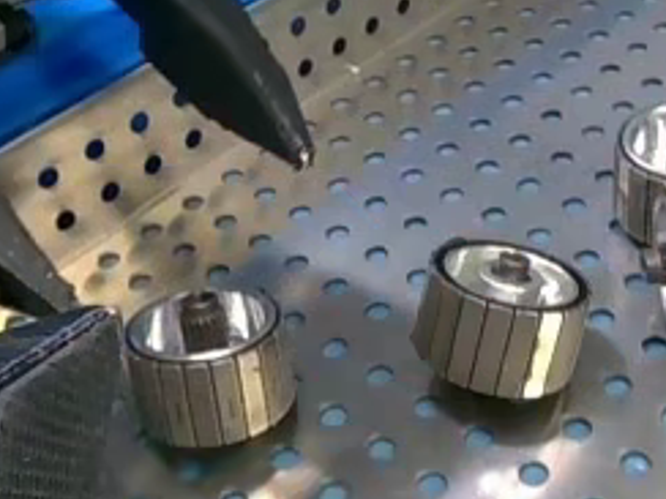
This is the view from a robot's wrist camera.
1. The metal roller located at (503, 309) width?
The physical width of the metal roller located at (503, 309) comes out to 3.3 centimetres.
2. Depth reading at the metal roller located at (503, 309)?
The metal roller located at (503, 309) has a depth from the camera of 21.3 centimetres.
